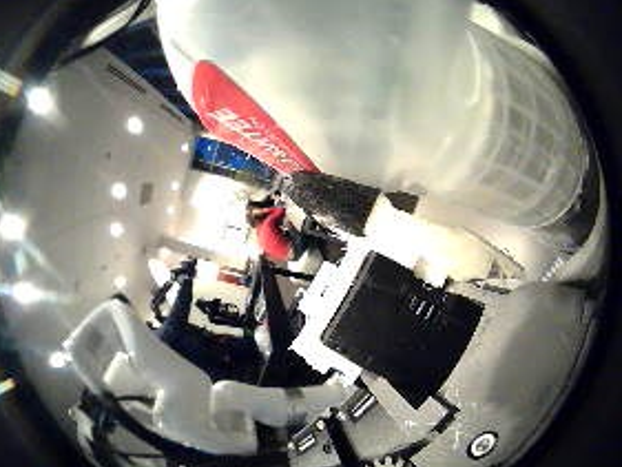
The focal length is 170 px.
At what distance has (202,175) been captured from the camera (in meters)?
5.081

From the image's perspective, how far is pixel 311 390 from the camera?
0.997 feet

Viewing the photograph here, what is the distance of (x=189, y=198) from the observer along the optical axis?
4.960 meters

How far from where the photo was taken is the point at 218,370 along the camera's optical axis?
1.987 feet

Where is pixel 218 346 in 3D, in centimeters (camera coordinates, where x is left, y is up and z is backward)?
(47.7, -58.0, -67.9)

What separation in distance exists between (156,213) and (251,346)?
5.035 meters

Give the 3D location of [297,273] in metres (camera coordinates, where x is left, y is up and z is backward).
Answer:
(0.100, -0.304, -1.254)

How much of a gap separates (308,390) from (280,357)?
223 millimetres

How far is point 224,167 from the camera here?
17.546 feet

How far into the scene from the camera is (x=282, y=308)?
74.5 cm

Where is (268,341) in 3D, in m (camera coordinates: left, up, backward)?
(0.147, -0.384, -0.515)

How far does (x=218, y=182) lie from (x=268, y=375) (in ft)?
20.120

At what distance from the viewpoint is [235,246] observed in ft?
17.508

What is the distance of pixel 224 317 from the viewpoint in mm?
914

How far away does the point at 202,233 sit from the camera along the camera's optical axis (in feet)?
16.884

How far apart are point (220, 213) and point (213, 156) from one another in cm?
213.3
